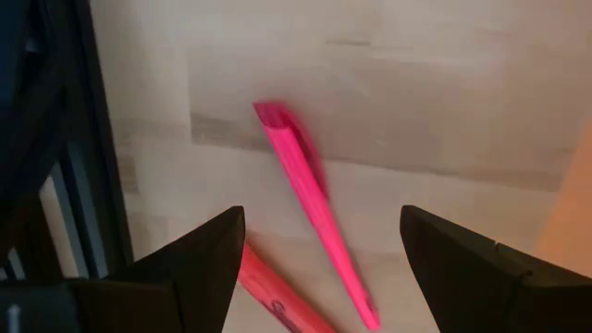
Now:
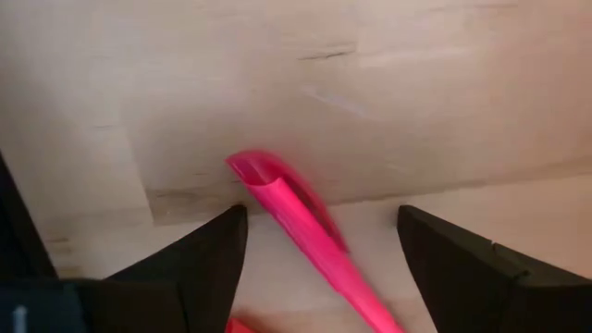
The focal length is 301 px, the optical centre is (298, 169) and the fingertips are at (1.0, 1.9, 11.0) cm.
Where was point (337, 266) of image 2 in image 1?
[318, 210]
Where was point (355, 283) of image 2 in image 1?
[329, 228]
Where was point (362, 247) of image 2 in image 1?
[339, 197]
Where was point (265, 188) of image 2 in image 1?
[277, 132]
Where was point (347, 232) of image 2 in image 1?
[330, 183]
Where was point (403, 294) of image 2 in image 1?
[364, 246]
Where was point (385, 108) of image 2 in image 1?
[383, 94]
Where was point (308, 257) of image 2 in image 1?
[298, 196]
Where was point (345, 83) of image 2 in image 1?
[357, 67]
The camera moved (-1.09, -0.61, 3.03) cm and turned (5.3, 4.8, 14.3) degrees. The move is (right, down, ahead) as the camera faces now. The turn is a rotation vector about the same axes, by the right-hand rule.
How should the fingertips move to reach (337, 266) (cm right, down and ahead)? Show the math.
In image 1: (318, 210)
Lens distortion: small
Without the rotation = (318, 210) rotated by (-5.3, -4.8, -14.3) degrees = (306, 235)
Parallax in x = 306 - 337 = -31 px
Pixels from centre = 306 - 298 = 8 px
Depth = (focal length * move right - pixels from centre * move ahead) / parallax = (301 * (-1.09) - 8 * 3.03) / (-31) = (-328.09 - 24.24) / (-31) = -352.33 / (-31) = 11.4 cm
Right of the camera = (x - centre x) * depth / focal length = (337 - 298) * 11.4 / 301 = 1.5 cm
Down from the camera = (y - centre y) * depth / focal length = (266 - 169) * 11.4 / 301 = 3.7 cm
Offset = (right, down, depth) - fingertips = (1.5, 3.7, 11.4) - (1.0, 1.9, 11.0) = (0.5, 1.8, 0.4) cm
Is that point where the fingertips would close? no
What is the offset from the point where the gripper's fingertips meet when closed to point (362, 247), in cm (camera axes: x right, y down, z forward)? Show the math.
In image 1: (339, 197)
Lens distortion: small
Without the rotation = (339, 197) rotated by (-5.3, -4.8, -14.3) degrees = (323, 217)
Parallax in x = 323 - 362 = -39 px
Pixels from centre = 323 - 298 = 25 px
Depth = (focal length * move right - pixels from centre * move ahead) / parallax = (301 * (-1.09) - 25 * 3.03) / (-39) = (-328.09 - 75.75) / (-39) = -403.84 / (-39) = 10.4 cm
Right of the camera = (x - centre x) * depth / focal length = (362 - 298) * 10.4 / 301 = 2.2 cm
Down from the camera = (y - centre y) * depth / focal length = (247 - 169) * 10.4 / 301 = 2.7 cm
Offset = (right, down, depth) - fingertips = (2.2, 2.7, 10.4) - (1.0, 1.9, 11.0) = (1.2, 0.8, -0.6) cm
Is that point where the fingertips would close? yes
